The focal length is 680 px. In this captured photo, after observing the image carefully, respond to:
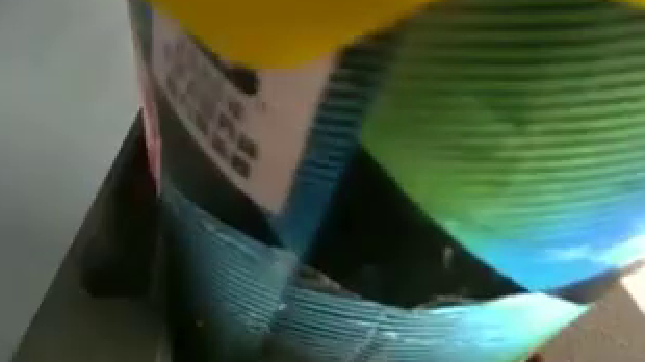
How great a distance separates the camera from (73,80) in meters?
0.251

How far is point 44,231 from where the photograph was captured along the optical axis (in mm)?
217

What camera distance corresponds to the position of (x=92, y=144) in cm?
23.8

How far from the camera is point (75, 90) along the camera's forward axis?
9.78 inches
